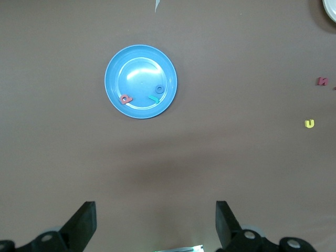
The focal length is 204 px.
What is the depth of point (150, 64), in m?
0.562
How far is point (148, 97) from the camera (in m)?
0.577
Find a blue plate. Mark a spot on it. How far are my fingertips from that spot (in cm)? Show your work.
Where the fingertips would meet: at (156, 205), depth ≈ 16.4 cm
Blue plate: at (137, 65), depth ≈ 56.2 cm
Forward = object depth - fingertip depth = 56.2 - 16.4 = 39.8 cm
Right of the fingertips ≈ -7.8 cm
Down from the fingertips ≈ -23.5 cm
Distance = sqrt(forward^2 + right^2 + down^2) = sqrt(39.8^2 + (-7.8)^2 + (-23.5)^2) = 46.9 cm
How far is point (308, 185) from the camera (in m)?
0.642
